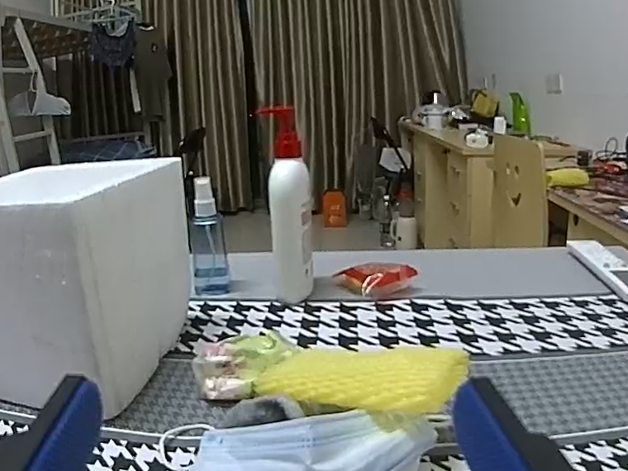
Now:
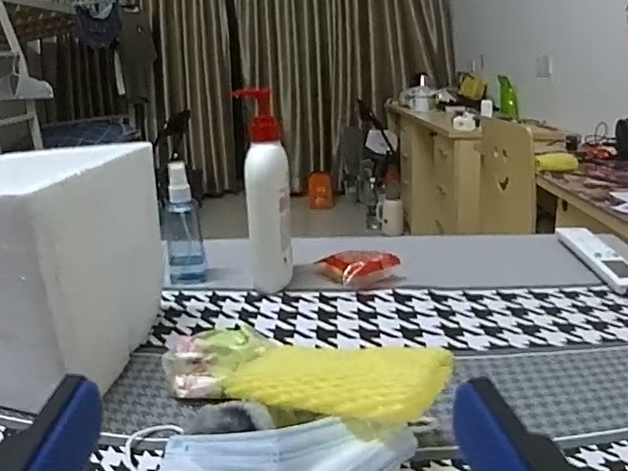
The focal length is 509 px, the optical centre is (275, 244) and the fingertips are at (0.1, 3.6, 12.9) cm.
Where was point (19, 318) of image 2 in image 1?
[58, 325]
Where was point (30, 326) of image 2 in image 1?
[70, 333]
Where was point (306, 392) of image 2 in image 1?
[333, 387]
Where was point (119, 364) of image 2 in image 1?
[149, 370]
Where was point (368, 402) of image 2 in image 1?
[391, 395]
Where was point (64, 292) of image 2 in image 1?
[100, 301]
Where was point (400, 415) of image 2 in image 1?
[421, 407]
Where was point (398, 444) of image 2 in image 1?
[419, 436]
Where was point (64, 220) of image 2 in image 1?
[101, 230]
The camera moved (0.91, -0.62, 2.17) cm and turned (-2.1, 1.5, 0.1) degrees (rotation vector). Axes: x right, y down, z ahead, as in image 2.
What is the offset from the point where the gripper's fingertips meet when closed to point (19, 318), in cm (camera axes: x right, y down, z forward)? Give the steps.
In image 1: (58, 325)
Lens distortion: too large to triangulate
Depth ≈ 28.9 cm
Right of the camera ≈ -16.2 cm
Down from the camera ≈ 4.6 cm
From the fingertips = (right, down, depth) - fingertips = (-16.2, 4.6, 28.9) - (0.1, 3.6, 12.9) = (-16.3, 1.0, 16.0) cm
Is that point where the fingertips would close? no
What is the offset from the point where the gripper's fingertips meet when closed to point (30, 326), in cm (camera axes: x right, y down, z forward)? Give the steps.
In image 1: (70, 333)
Lens distortion: too large to triangulate
Depth ≈ 29.0 cm
Right of the camera ≈ -15.4 cm
Down from the camera ≈ 5.2 cm
From the fingertips = (right, down, depth) - fingertips = (-15.4, 5.2, 29.0) - (0.1, 3.6, 12.9) = (-15.5, 1.6, 16.1) cm
Is that point where the fingertips would close? no
